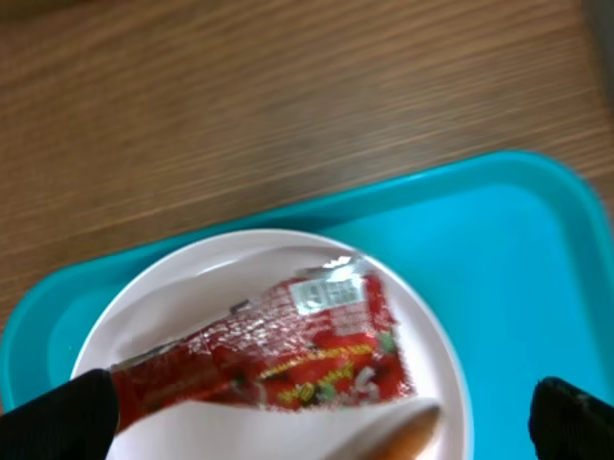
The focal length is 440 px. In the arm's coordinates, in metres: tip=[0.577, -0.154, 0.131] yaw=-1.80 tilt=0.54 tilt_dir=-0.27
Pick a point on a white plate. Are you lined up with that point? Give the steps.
White plate: at (200, 440)
Going straight down, the gripper lands at: (318, 335)
Error right in the picture ≈ -0.057 m
Error up in the picture ≈ -0.058 m
Picture right, in the arm's axes = (cos(yaw), sin(yaw)) = (cos(-1.80), sin(-1.80)) = (-0.227, -0.974)
Picture up, in the arm's axes = (-sin(yaw), cos(yaw)) = (0.974, -0.227)
Move = error right × picture right + error up × picture up = -0.057 × (-0.227, -0.974) + (-0.058) × (0.974, -0.227) = (-0.044, 0.069) m
Target = tip + move = (0.577, -0.154) + (-0.044, 0.069) = (0.533, -0.085) m
Distance to move = √((-0.044)² + 0.069²) = 0.082 m
Lined up (within 0.02 m)? 0.082 ≥ 0.02, so no
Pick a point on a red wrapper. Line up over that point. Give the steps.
Red wrapper: at (299, 352)
Going straight down, the gripper lands at: (318, 335)
Error right in the picture ≈ -0.007 m
Error up in the picture ≈ -0.008 m
Picture right, in the arm's axes = (cos(yaw), sin(yaw)) = (cos(-1.80), sin(-1.80)) = (-0.227, -0.974)
Picture up, in the arm's axes = (-sin(yaw), cos(yaw)) = (0.974, -0.227)
Move = error right × picture right + error up × picture up = -0.007 × (-0.227, -0.974) + (-0.008) × (0.974, -0.227) = (-0.006, 0.009) m
Target = tip + move = (0.577, -0.154) + (-0.006, 0.009) = (0.571, -0.145) m
Distance to move = √((-0.006)² + 0.009²) = 0.011 m
Already lined up (within 0.02 m)? 0.011 < 0.02, so yes
